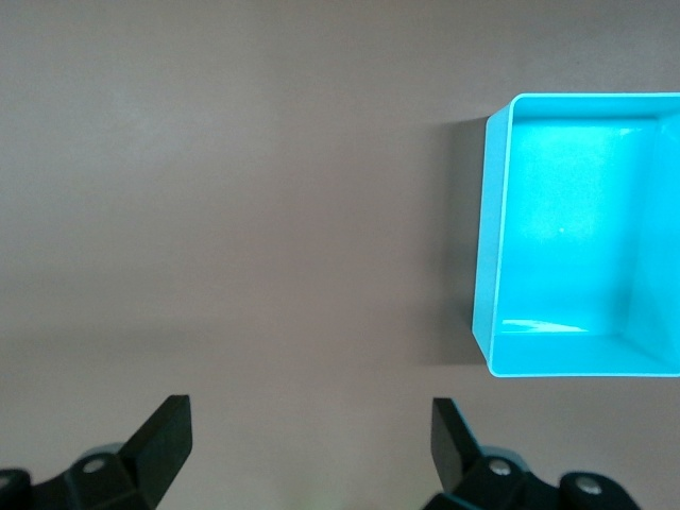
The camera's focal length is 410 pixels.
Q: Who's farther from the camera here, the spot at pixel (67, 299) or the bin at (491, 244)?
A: The spot at pixel (67, 299) is further.
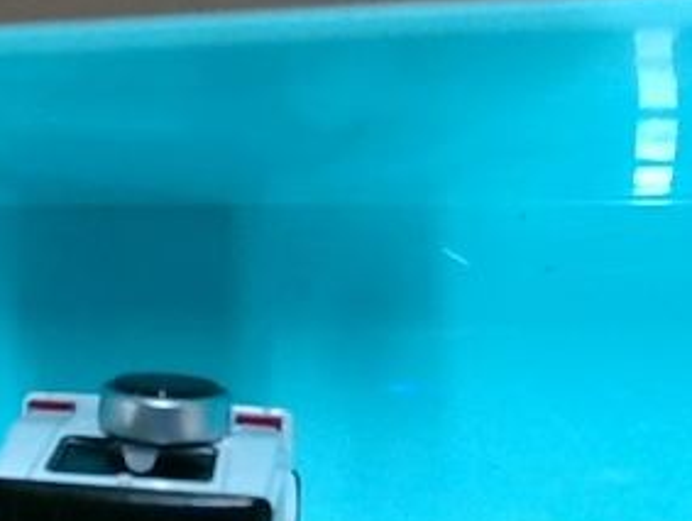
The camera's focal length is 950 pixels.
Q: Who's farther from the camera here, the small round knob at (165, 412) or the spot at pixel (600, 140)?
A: The spot at pixel (600, 140) is further.
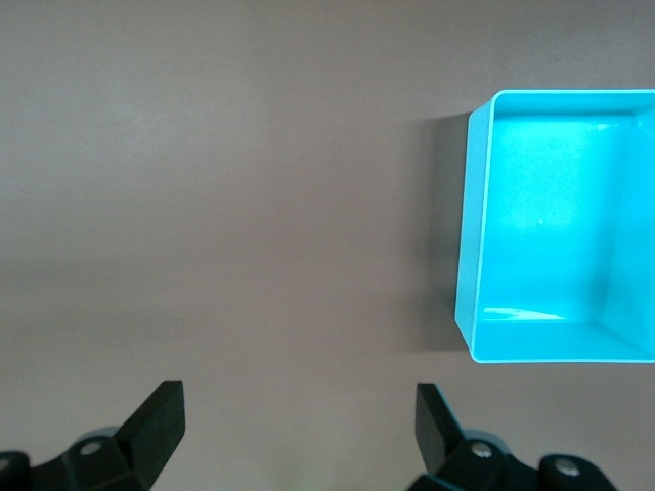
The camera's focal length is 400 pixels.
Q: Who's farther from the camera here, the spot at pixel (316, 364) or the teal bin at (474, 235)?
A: The spot at pixel (316, 364) is further.
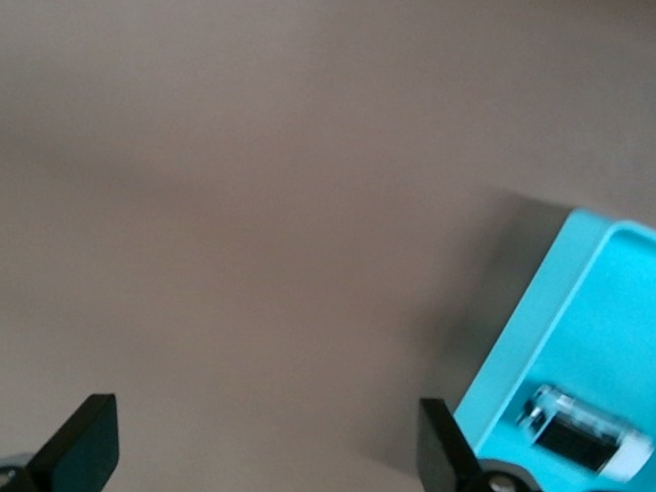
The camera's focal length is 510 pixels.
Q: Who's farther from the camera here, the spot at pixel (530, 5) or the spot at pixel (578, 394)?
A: The spot at pixel (578, 394) is further.
